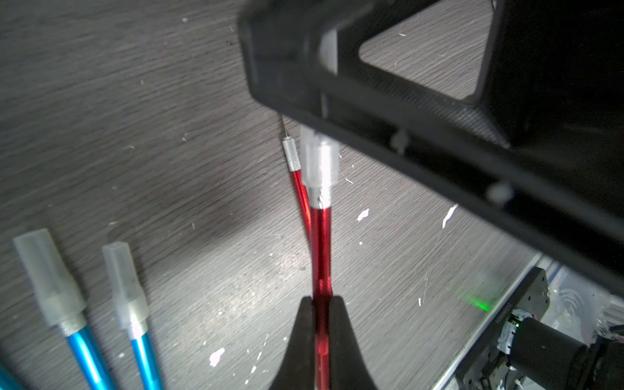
[request] Which is nearer to the camera, would you say: the point at (541, 306) or the point at (154, 253)?
[reply] the point at (154, 253)
[request] Which is nearer to the camera, would you say: the point at (128, 79) or the point at (461, 19)?
[reply] the point at (128, 79)
[request] Guess how far the point at (261, 206) is from the lens. No need to be exact.
[reply] 6 in
[request] So how far away from us is the point at (149, 364) in this picture? No need to be exact.
[reply] 5 in
[request] depth of the point at (92, 301)
No need to be exact.
[reply] 4 in
[request] what is distance between the point at (92, 301) and the point at (541, 306)
No need to be exact.
[reply] 20 in
[request] Say how far the point at (128, 79) is from the point at (461, 19). No need to be exact.
[reply] 11 in
